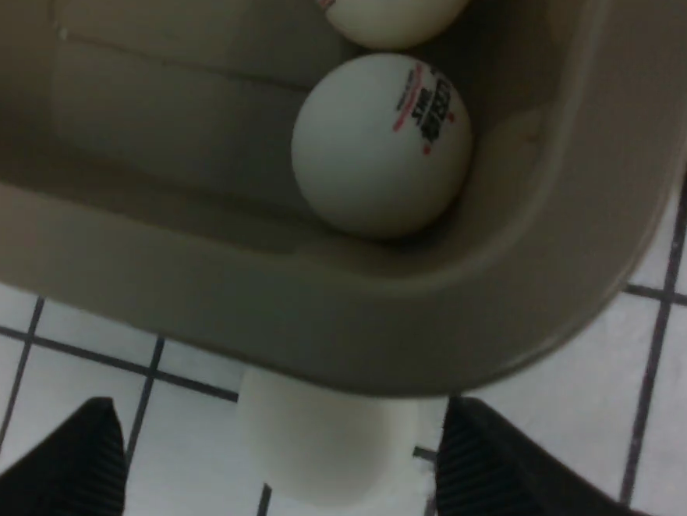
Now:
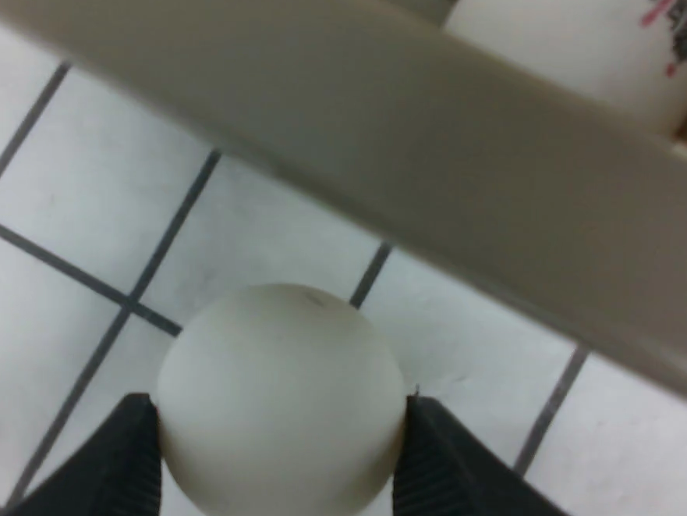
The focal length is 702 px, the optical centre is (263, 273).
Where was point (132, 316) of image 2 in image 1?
[155, 380]
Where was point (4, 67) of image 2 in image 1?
hidden
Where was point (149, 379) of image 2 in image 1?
[180, 426]
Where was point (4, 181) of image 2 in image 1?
[50, 313]
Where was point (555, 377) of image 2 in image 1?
hidden
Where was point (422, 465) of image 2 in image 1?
on the gripper
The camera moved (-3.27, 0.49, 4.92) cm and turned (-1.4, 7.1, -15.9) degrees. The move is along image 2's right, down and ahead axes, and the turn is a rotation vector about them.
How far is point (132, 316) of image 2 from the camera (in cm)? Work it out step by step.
Match in image 1: (155, 380)
Lens distortion: small
Corrected for the turn = (155, 380) rotated by (1.4, -7.1, 15.9) degrees = (41, 319)
Shift in x = 41 − 132 = -91 px
Pixels from centre = 41 − 263 = -222 px
Depth = (focal length × move right − pixels from centre × move ahead) ÷ shift = (702 × (-3.27) − (-222) × 4.92) ÷ (-91) = (-2295.54 − (-1092.24)) ÷ (-91) = -1203.3 ÷ (-91) = 13.2 cm
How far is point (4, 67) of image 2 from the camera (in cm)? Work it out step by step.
Match in image 1: hidden, so can't triangulate
Estimated depth ≈ 15.2 cm
